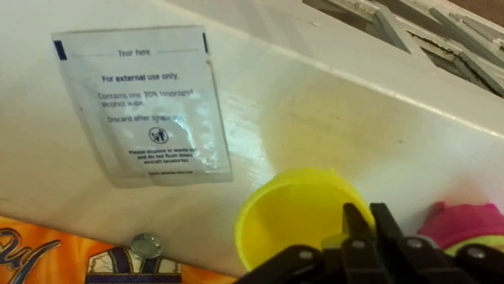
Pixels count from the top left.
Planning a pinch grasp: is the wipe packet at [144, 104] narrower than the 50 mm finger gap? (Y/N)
N

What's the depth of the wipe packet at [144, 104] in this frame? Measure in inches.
6.6 in

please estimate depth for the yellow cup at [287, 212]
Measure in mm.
187 mm

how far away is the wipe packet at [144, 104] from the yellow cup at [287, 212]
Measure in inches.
3.3 in

